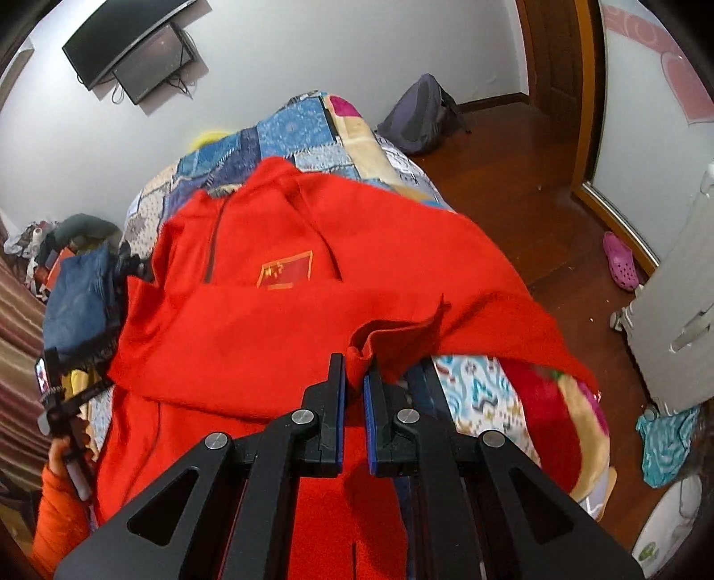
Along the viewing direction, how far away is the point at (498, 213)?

About 90.2cm.

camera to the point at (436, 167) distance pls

About 115.4cm.

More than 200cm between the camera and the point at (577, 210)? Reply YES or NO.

NO.

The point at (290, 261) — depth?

About 25.3cm.

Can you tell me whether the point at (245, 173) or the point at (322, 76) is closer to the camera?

The point at (245, 173).

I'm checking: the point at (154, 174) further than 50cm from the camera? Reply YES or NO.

YES.

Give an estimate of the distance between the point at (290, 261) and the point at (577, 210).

About 113.3cm.

